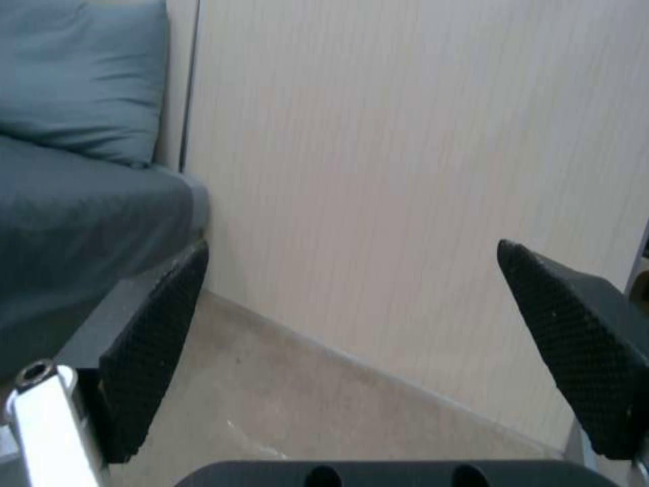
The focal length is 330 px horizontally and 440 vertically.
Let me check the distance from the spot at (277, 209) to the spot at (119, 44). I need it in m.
About 0.628 m.
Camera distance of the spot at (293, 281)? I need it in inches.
About 43.9 in.
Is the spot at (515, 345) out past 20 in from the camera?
Yes.
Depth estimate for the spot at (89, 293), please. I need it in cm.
About 73.1 cm.
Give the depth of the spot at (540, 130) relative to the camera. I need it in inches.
About 32.3 in.
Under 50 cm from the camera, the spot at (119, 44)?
No.
